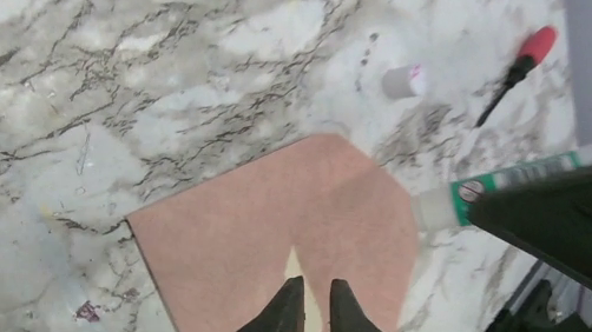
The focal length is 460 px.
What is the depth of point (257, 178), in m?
0.233
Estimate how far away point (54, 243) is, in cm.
16.9
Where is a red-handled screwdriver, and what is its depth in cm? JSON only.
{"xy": [538, 44], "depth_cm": 44.8}
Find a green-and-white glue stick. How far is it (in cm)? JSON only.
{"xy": [444, 207], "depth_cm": 18.7}
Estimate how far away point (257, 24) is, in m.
0.228
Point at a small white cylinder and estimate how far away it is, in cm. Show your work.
Pixel: (403, 81)
Opposite edges: (382, 84), (425, 79)
Apparent span = √((425 − 382)² + (84 − 79)²) = 43 px
Actual span ≈ 2.8 cm
Depth = focal length × actual span ÷ apparent span = 460 × 2.8 ÷ 43 = 30.0 cm
